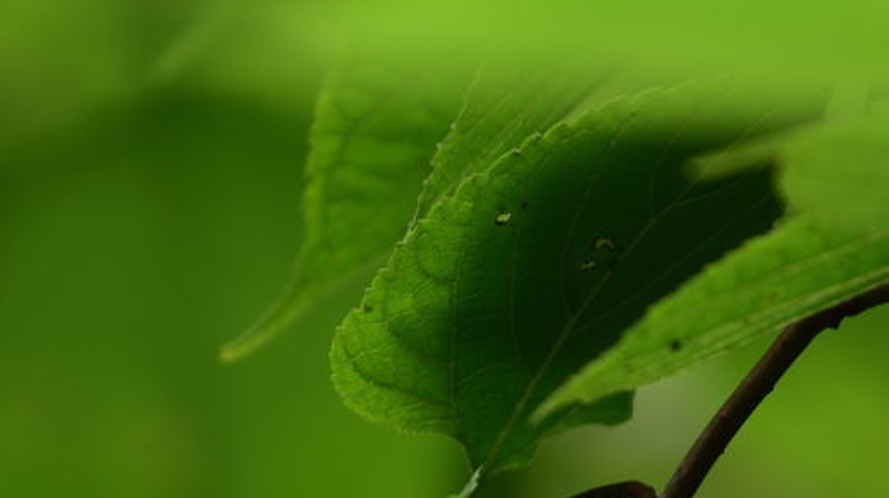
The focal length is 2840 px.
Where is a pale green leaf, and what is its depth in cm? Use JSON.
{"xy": [542, 273], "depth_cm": 26.6}
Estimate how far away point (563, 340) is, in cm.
27.2
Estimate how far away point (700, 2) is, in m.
0.161
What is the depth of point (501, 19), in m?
0.164
